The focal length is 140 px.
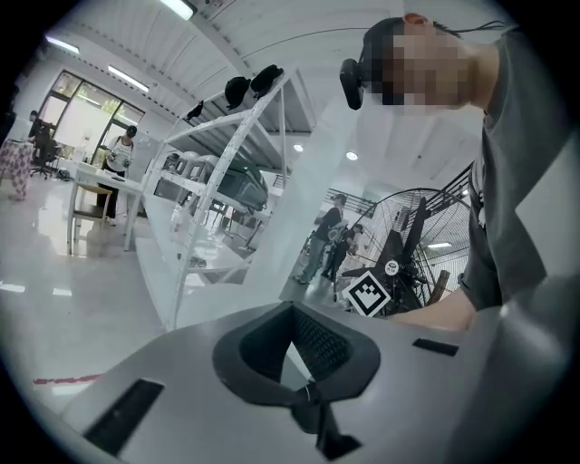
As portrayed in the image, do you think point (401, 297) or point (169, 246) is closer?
point (401, 297)

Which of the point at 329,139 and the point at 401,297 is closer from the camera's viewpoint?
the point at 401,297

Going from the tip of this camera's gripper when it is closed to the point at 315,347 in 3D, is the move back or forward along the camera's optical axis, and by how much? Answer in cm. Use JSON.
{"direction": "back", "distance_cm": 4.0}

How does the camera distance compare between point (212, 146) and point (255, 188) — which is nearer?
point (255, 188)

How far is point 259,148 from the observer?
0.873 meters

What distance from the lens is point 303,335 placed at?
8.5cm

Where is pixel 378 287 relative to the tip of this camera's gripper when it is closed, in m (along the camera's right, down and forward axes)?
(0.153, 0.047, 0.102)

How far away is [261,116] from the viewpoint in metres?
1.038

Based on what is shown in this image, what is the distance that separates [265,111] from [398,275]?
149.8 cm

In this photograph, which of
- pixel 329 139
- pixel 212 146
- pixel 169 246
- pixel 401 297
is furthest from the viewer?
pixel 212 146

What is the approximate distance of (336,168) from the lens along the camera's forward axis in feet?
2.902

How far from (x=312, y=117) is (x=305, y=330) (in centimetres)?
129.1

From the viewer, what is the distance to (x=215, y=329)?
5.9 centimetres

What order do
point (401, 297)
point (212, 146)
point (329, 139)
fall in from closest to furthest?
point (401, 297) → point (329, 139) → point (212, 146)

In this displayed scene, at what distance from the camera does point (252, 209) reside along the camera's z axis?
0.774 metres

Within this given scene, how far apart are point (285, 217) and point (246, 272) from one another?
48.4 cm

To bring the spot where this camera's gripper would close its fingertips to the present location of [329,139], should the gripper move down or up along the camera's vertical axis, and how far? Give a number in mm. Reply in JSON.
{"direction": "up", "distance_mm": 710}

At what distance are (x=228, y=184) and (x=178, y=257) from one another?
1.658 ft

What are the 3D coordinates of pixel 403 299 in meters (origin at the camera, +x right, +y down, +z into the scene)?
(0.515, 0.303, 0.470)

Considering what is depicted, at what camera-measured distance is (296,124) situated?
1.012 m

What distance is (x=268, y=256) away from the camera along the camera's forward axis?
86.7cm

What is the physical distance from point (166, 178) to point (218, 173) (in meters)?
0.736

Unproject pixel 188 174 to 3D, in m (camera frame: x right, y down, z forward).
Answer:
(-0.794, -0.460, 0.890)

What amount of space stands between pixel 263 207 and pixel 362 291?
2.844 feet

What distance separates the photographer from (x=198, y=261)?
69.9 centimetres

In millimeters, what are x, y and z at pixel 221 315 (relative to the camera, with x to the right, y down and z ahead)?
(-225, 278, 385)

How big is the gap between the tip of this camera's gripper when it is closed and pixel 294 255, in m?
0.831
